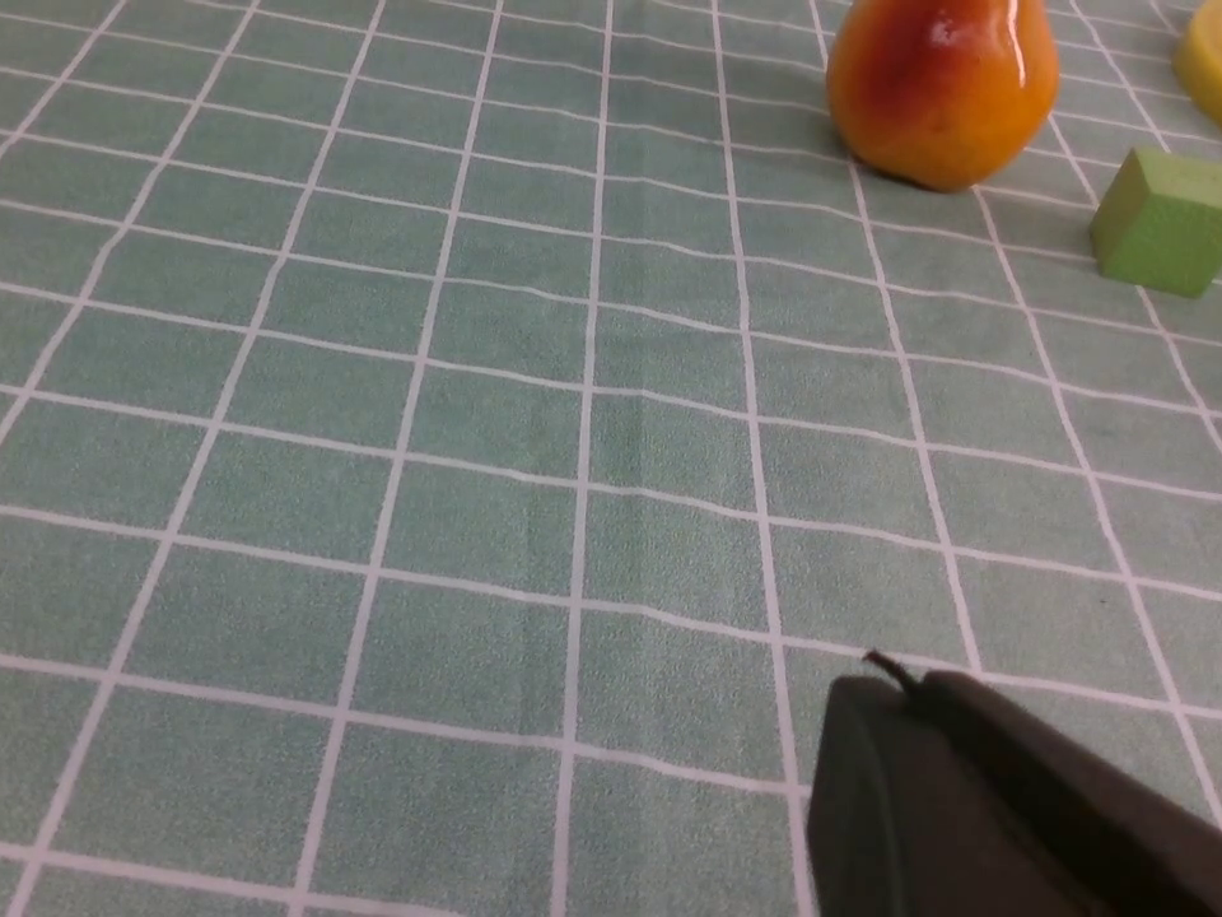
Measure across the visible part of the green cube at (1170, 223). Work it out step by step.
True size ≈ 4.8 cm
Edges: (1154, 289), (1187, 157)
Size in pixels = √((1187 - 1154)² + (289 - 157)²) = 136 px
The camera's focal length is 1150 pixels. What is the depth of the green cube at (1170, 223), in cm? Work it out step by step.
Distance from the camera = focal length × true size / size in pixels = 1150 × 4.8 / 136 = 40.6 cm
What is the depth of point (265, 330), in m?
0.334
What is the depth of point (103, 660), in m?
0.249
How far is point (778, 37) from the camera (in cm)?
54.3
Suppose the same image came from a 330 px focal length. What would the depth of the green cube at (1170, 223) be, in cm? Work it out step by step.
Distance from the camera = focal length × true size / size in pixels = 330 × 4.8 / 136 = 11.6 cm
